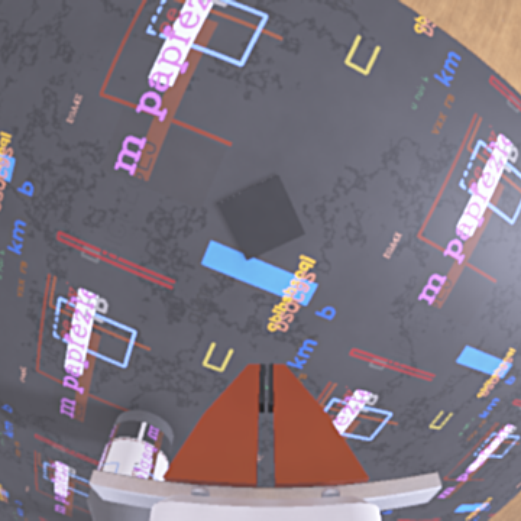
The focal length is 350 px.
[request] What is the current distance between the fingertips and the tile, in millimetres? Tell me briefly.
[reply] My estimate: 135 millimeters.
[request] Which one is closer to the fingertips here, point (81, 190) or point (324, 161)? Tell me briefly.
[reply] It would be point (324, 161).
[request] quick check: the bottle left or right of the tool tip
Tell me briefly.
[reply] Left, as far as I can tell.
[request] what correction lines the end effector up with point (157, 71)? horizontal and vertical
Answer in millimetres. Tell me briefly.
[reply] You'd go 77 millimeters left and 112 millimeters up.
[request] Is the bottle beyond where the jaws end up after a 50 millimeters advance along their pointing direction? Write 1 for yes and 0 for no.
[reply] 0
